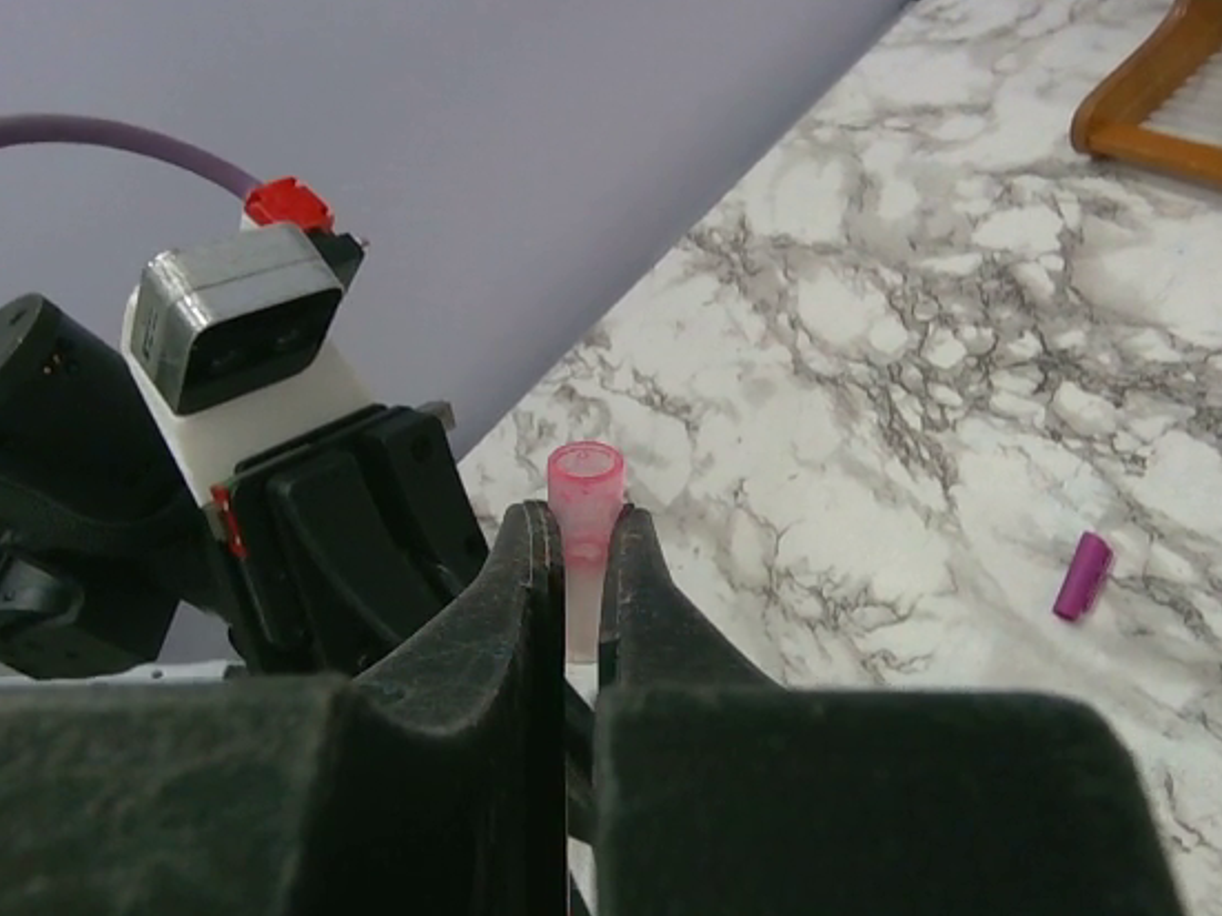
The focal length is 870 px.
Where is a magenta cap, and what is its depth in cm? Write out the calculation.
Location: (1090, 566)
Edges: (1068, 620), (1100, 540)
Size in the image = sqrt((1100 - 1068)**2 + (620 - 540)**2) = 86 px
True size ~ 4.0 cm
Distance = focal length * true size / size in the image = 870 * 4.0 / 86 = 40.5 cm
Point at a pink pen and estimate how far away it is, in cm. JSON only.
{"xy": [586, 471], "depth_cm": 14.2}
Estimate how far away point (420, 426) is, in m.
0.248
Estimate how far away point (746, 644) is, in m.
0.486
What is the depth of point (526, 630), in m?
0.092
